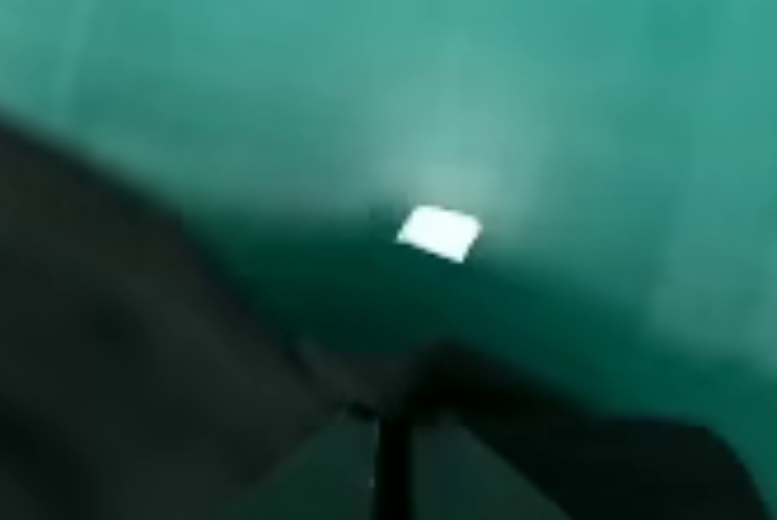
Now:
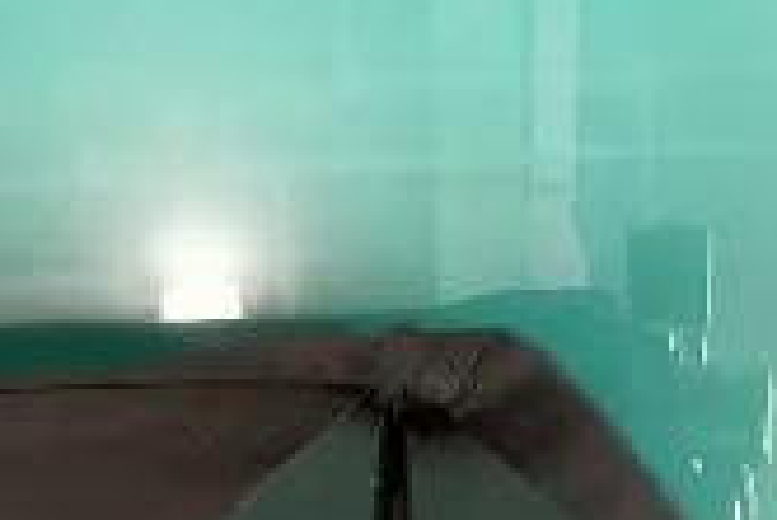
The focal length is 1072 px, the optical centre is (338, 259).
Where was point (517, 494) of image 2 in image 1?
on the gripper
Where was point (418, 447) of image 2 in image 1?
on the gripper
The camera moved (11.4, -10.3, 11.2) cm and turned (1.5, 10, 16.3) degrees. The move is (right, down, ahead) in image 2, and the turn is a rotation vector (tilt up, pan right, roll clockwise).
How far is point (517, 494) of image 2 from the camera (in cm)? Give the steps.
In image 1: it moves with the camera, so can't triangulate
Depth by eye ≈ 12.8 cm
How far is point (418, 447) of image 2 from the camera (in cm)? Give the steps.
In image 1: it moves with the camera, so can't triangulate
Depth by eye ≈ 14.4 cm
